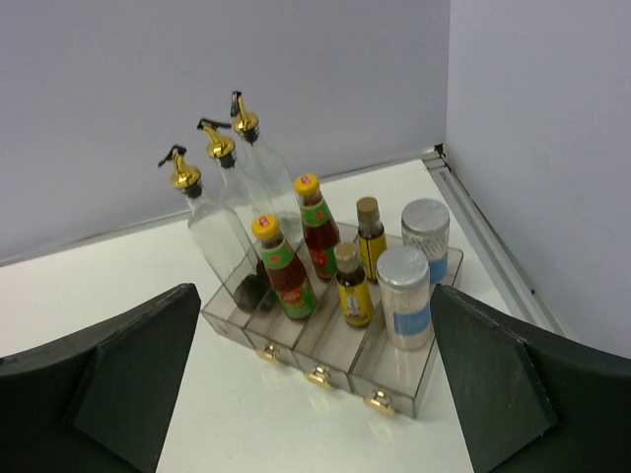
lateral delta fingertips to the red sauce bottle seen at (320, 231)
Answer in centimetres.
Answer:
Right 1.0 cm.
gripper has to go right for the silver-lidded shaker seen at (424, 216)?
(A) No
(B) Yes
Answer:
B
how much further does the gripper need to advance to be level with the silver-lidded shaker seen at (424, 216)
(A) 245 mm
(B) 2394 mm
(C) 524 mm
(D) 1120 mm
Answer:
A
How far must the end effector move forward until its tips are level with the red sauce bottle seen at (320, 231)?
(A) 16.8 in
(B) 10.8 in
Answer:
B
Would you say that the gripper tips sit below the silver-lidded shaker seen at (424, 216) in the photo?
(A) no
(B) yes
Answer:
B
